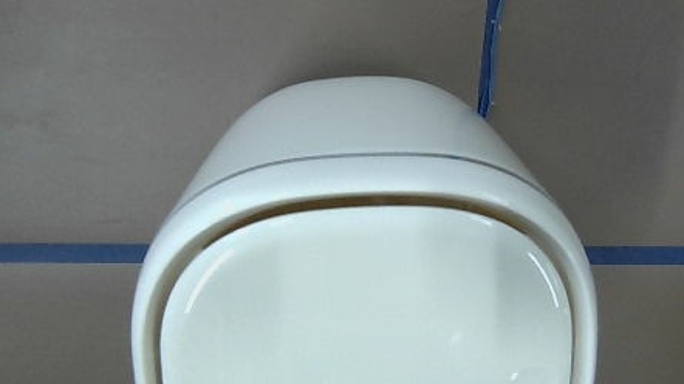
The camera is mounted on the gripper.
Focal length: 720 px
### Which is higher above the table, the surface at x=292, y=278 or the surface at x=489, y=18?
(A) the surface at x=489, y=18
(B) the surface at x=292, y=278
(B)

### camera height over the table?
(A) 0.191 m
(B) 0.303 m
(B)

